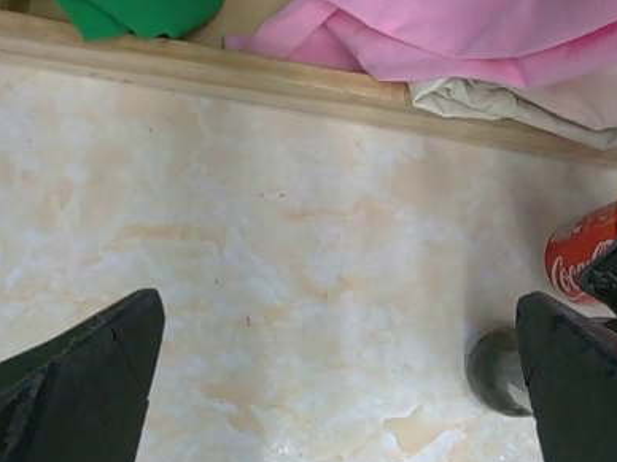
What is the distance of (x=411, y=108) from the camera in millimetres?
424

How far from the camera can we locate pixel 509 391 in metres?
0.37

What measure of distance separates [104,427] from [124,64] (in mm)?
355

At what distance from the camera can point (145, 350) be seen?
0.14 m

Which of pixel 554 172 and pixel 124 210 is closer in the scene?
pixel 124 210

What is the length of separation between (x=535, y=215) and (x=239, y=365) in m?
0.24

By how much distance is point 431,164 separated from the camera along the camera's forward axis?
464 mm

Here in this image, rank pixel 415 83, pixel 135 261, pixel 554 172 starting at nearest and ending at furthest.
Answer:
pixel 415 83, pixel 135 261, pixel 554 172

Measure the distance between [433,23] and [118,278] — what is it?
0.26 m

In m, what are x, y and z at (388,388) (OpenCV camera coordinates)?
(0.056, 0.108, 0.426)

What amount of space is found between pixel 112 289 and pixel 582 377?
365 mm

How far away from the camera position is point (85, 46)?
414mm

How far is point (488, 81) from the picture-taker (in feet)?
1.20

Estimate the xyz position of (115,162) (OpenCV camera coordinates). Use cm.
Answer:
(-13.5, -4.8, 44.1)

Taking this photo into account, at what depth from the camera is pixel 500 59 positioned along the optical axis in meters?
0.35

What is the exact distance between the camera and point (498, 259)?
45.3 centimetres

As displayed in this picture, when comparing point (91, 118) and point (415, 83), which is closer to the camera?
point (415, 83)

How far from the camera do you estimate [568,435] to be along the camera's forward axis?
0.369 ft

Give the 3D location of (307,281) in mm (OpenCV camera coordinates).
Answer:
(0, 36, 436)

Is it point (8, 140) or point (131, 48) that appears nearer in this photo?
point (131, 48)

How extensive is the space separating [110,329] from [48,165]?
352mm

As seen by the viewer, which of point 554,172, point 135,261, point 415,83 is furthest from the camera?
point 554,172

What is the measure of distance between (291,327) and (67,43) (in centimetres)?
24.1
